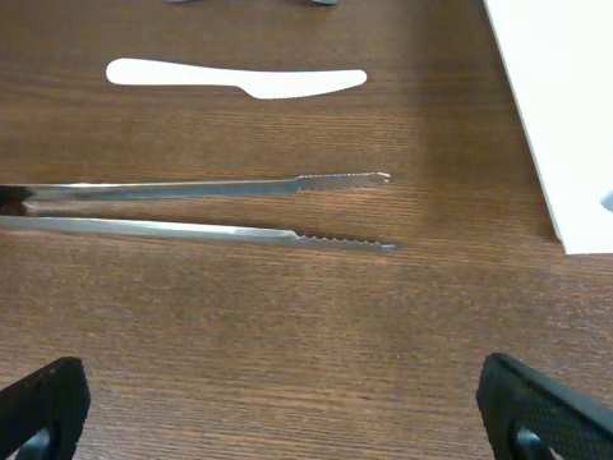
lens-to-pixel x=368, y=345 distance: 19.0cm
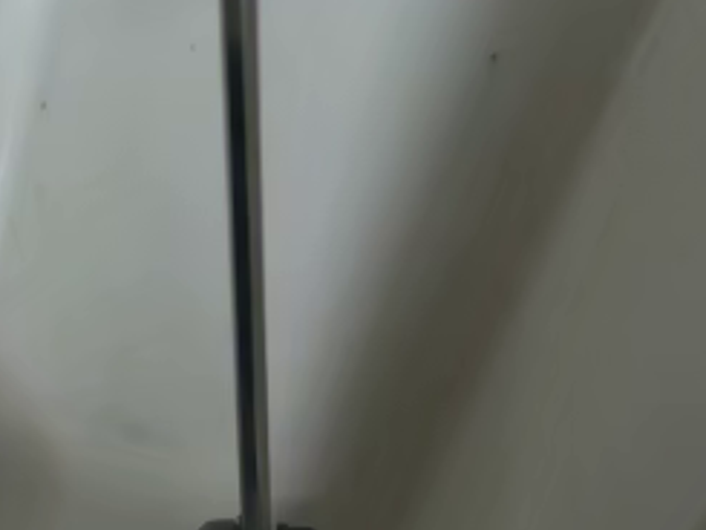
lens-to-pixel x=488, y=99 distance: 12.1cm
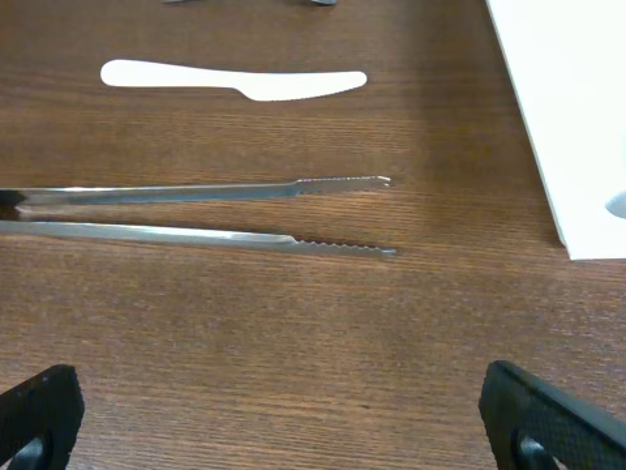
lens-to-pixel x=118, y=111 distance: 26.3cm
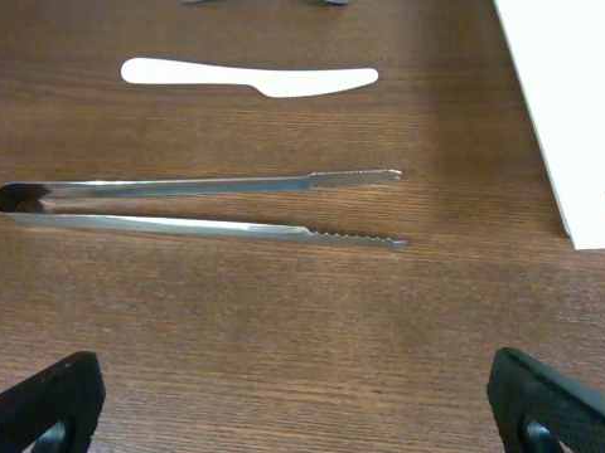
lens-to-pixel x=259, y=78 distance: 27.1cm
